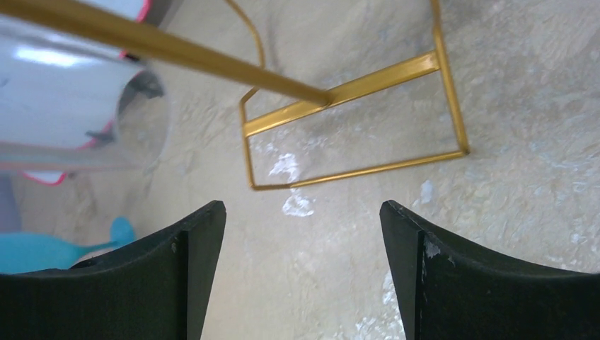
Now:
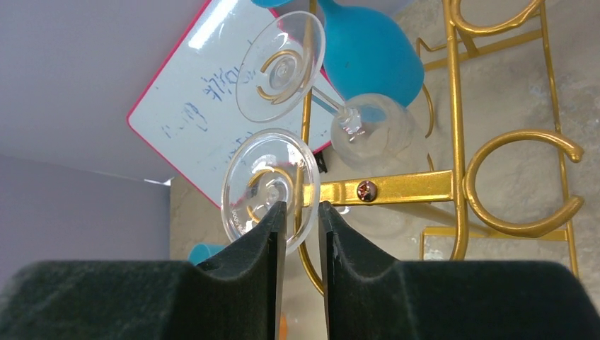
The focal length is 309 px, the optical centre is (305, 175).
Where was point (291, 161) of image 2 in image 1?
moved
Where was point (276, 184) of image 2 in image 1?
moved
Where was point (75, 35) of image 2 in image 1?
out of view
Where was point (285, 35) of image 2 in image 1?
out of view
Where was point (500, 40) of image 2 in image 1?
out of view
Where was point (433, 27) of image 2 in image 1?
out of view
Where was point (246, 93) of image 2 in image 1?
out of view
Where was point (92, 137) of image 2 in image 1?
out of view
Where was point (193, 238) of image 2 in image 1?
[45, 231]
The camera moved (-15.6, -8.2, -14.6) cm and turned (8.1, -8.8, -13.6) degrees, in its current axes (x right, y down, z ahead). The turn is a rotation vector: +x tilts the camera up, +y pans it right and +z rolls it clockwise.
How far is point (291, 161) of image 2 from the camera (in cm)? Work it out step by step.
Same point in image 1: it moved, so can't triangulate
Estimated depth ≈ 15.8 cm
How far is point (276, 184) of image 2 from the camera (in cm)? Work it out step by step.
Same point in image 1: it moved, so can't triangulate
Estimated depth ≈ 16.1 cm
